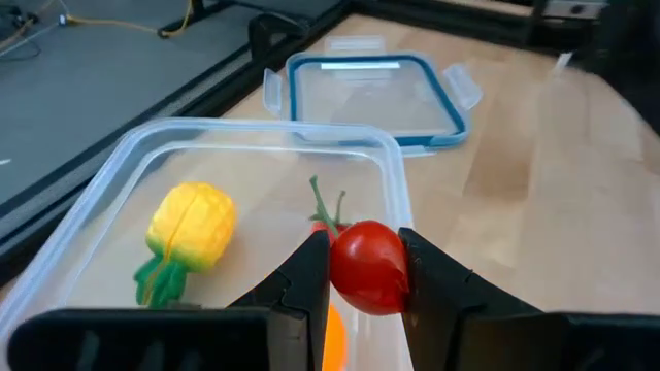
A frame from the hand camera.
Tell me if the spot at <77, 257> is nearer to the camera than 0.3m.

Yes

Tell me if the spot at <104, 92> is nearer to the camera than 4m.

Yes

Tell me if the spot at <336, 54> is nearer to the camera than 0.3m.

No

